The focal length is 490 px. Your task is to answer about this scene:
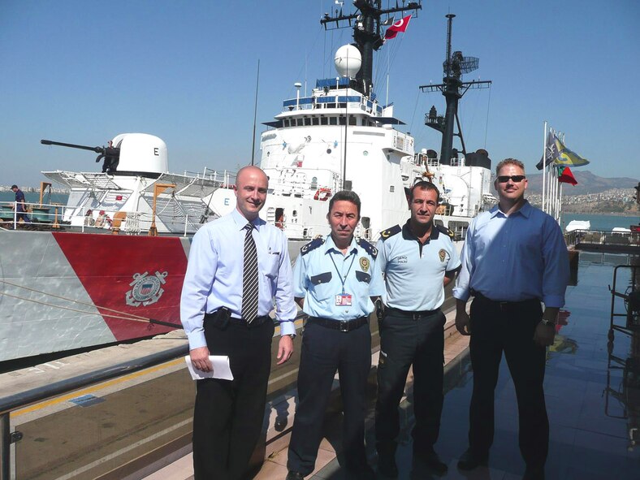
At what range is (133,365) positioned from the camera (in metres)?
2.16

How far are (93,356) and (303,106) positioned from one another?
11.8m

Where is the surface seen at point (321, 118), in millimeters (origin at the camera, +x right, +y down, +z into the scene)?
(44, -4391, 17562)

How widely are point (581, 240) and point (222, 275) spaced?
29033mm

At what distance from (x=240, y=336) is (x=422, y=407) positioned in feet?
4.38

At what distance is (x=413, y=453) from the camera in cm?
301

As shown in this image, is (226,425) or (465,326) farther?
(465,326)

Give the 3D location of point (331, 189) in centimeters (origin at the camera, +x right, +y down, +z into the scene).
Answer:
(38, -162, 1566)

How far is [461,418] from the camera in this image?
11.6 feet

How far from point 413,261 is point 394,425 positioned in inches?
40.3

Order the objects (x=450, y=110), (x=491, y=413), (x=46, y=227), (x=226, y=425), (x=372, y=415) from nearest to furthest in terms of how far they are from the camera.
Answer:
1. (x=226, y=425)
2. (x=491, y=413)
3. (x=372, y=415)
4. (x=46, y=227)
5. (x=450, y=110)

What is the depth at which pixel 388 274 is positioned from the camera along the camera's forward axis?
315 centimetres

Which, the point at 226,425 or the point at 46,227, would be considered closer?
the point at 226,425

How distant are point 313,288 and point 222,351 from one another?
69cm

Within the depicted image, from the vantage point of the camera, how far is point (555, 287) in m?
2.71

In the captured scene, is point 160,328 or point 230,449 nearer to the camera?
point 230,449

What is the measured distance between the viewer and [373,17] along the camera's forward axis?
22562 millimetres

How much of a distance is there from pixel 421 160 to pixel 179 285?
14198mm

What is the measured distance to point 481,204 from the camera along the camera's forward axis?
25.8 metres

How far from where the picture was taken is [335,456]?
297 centimetres

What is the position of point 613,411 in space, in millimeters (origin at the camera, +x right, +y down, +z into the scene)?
(2184, 1275, 3625)

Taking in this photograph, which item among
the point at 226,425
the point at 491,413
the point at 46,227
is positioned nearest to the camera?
the point at 226,425

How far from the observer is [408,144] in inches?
694
